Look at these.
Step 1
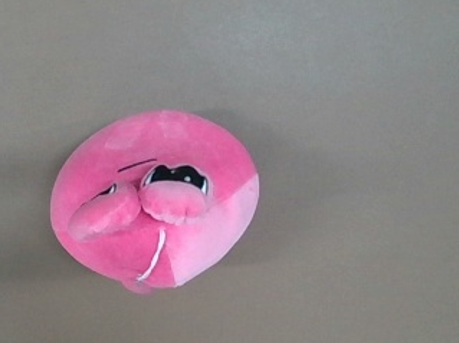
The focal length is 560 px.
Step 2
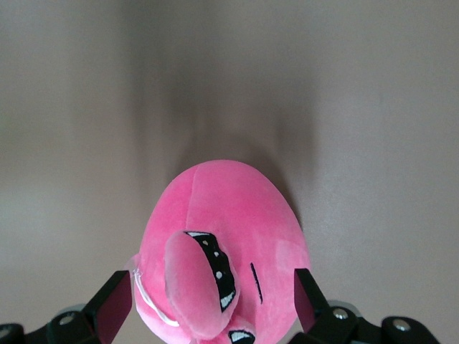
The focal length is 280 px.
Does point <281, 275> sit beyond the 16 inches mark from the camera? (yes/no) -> No
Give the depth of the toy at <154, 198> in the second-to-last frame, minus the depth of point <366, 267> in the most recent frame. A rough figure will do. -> 4 inches
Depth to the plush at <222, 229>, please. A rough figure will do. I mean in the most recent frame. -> About 8 inches
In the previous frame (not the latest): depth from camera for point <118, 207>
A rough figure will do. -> About 16 inches
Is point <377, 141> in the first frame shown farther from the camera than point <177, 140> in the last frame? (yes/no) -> Yes
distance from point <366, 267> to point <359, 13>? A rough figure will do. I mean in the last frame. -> About 10 inches
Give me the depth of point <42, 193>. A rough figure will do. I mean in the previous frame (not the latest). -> About 23 inches
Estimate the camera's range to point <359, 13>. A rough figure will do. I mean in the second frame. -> About 11 inches
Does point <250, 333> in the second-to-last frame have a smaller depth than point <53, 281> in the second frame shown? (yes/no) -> No
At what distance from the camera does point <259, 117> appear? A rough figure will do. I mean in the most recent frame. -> About 12 inches
